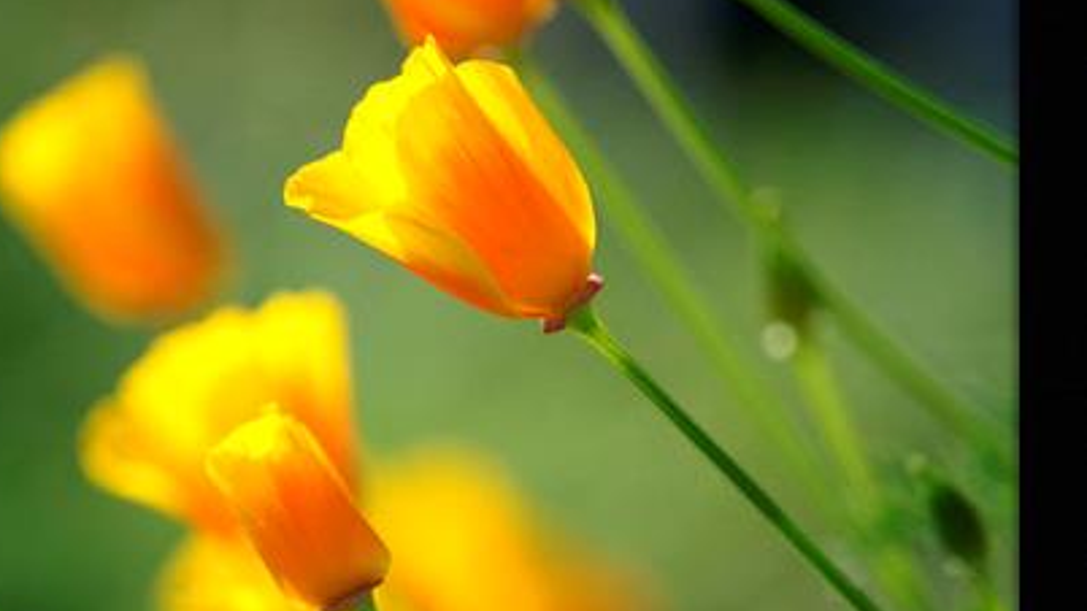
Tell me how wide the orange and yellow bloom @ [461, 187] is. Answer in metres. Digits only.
0.035
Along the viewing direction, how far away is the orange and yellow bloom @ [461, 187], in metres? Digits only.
0.407
